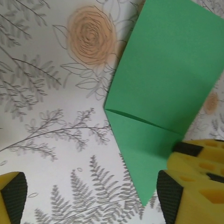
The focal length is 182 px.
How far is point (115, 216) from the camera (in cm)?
18.1
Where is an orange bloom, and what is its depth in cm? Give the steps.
Position in the image: (91, 35)
Endpoints: (71, 16), (111, 56)
Span in pixels = √((111 - 71)² + (56 - 16)²) = 57 px
Actual span ≈ 4.1 cm
Depth = focal length × actual span / span in pixels = 182 × 4.1 / 57 = 13.1 cm
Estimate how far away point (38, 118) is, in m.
0.121
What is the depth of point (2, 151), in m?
0.114
